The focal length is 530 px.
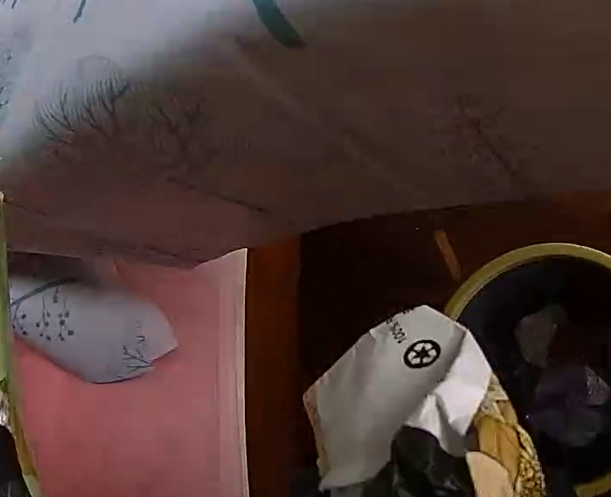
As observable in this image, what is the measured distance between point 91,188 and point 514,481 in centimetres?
17.7

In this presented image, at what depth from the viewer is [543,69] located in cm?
11.0

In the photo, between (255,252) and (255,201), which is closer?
(255,201)

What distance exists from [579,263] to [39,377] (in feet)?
1.635

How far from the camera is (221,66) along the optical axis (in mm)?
132

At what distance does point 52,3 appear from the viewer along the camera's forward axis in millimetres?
220

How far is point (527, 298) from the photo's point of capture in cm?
54.2

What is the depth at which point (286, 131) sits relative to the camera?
15.2 cm

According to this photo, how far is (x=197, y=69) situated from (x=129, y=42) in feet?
0.134

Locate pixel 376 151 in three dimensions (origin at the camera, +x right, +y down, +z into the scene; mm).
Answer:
(21, -31, 164)

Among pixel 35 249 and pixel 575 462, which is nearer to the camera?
pixel 35 249

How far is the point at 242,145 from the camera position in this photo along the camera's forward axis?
0.162 metres

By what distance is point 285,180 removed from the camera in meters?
0.192

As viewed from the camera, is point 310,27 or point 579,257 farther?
point 579,257

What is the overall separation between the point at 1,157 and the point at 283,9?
0.154 metres

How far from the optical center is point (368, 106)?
13.6cm

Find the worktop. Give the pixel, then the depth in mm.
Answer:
[515,8], 95 mm

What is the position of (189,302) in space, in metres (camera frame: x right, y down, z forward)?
(-0.118, 0.051, 0.525)
